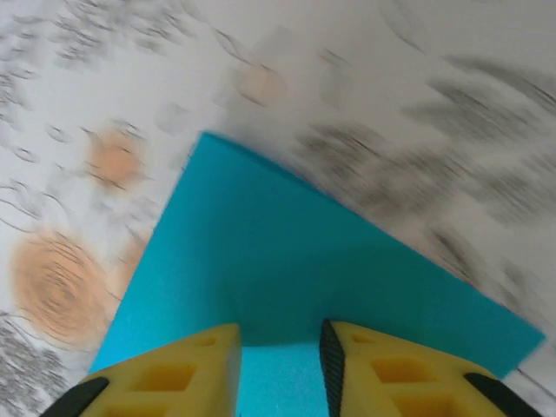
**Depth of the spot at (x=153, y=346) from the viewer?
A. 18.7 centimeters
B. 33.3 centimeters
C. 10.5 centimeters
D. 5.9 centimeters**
C

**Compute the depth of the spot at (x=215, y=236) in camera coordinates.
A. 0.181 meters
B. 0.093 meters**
B

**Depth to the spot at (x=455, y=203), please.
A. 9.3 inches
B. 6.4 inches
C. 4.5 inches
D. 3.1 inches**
D

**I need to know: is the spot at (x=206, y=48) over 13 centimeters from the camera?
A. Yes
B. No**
B

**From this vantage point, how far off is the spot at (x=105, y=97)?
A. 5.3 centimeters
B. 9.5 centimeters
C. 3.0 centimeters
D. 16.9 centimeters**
B

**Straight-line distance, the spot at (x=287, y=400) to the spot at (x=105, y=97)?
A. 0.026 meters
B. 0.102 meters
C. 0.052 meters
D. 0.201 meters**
B

